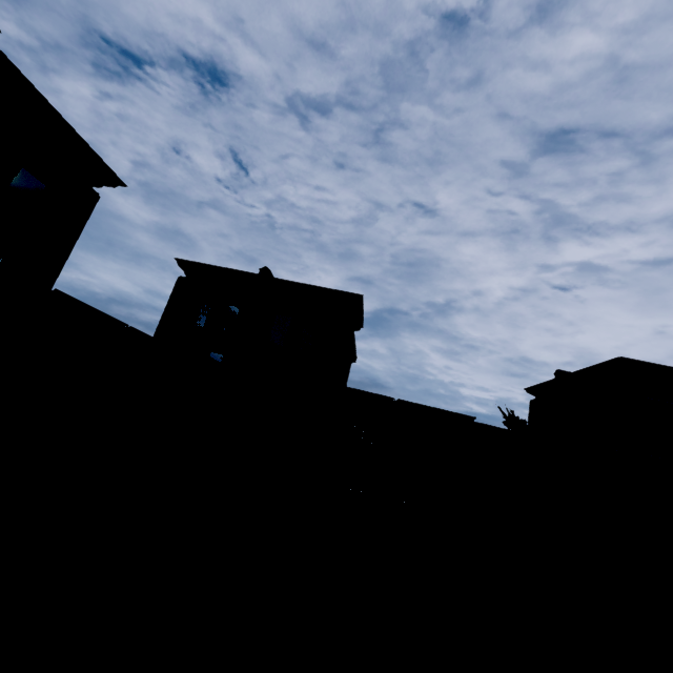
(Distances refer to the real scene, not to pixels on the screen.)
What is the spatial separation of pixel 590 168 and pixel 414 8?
54.9 m

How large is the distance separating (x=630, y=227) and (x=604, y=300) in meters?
16.9

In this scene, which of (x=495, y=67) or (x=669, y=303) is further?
(x=495, y=67)

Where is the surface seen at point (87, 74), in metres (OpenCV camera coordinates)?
(-57.00, -60.13, 77.12)

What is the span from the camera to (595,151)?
3024 inches

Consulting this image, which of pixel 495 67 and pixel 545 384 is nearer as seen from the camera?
pixel 545 384

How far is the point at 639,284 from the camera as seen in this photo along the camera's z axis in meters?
76.1

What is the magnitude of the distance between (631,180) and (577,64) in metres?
28.1

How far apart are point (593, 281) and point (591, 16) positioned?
55659 millimetres

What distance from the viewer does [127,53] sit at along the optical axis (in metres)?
77.8

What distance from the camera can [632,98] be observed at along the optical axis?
7238 centimetres

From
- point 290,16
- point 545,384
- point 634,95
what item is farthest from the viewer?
point 290,16

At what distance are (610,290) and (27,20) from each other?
141098mm

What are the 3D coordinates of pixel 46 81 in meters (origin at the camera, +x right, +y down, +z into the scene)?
(-64.84, -57.07, 75.31)

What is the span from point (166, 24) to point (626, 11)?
99009mm

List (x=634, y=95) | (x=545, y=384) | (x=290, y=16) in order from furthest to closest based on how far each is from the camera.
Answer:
(x=290, y=16) > (x=634, y=95) > (x=545, y=384)

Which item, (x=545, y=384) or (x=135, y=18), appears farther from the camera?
(x=135, y=18)

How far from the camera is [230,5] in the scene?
78.1m

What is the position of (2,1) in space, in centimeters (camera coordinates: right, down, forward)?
(-6852, -6874, 6906)

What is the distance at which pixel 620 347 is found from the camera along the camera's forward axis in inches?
3044

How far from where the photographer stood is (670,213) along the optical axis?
73062 mm

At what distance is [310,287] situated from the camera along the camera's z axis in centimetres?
1955

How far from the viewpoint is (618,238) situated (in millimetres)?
77375
